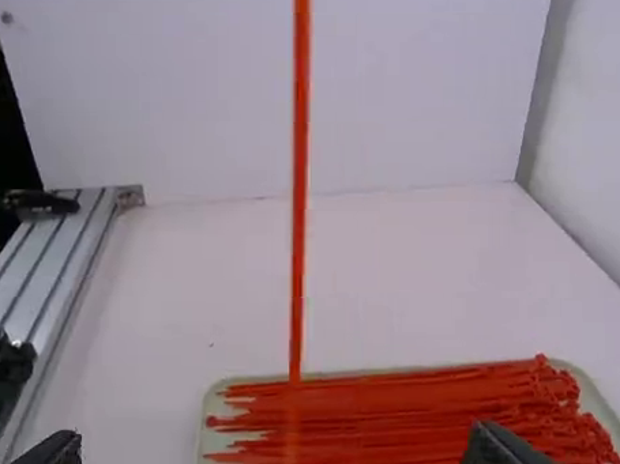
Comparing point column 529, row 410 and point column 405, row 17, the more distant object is point column 405, row 17.
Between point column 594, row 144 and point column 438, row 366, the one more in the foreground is point column 438, row 366.
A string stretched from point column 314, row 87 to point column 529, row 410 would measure 52 centimeters.
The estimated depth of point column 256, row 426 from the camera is 48 centimeters.
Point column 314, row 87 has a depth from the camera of 80 centimeters.
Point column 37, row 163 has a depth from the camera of 81 centimeters.
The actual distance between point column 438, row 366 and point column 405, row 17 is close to 49 centimeters.
